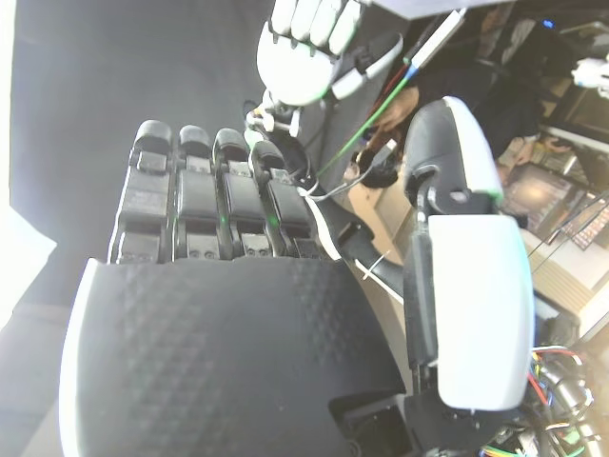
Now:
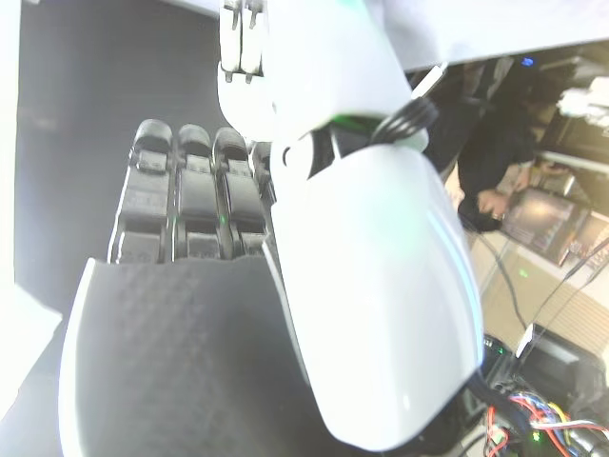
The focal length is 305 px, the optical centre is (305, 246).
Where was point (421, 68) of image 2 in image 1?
[436, 13]
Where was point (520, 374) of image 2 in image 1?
hidden
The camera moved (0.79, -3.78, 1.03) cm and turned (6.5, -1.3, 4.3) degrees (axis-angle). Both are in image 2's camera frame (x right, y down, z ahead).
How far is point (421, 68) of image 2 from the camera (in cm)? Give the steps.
Same point in image 1: (436, 13)
Lens distortion: too large to triangulate
Depth by eye ≈ 48.8 cm
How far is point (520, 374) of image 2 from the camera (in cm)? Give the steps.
Same point in image 1: hidden, so can't triangulate
Depth by eye ≈ 40.2 cm
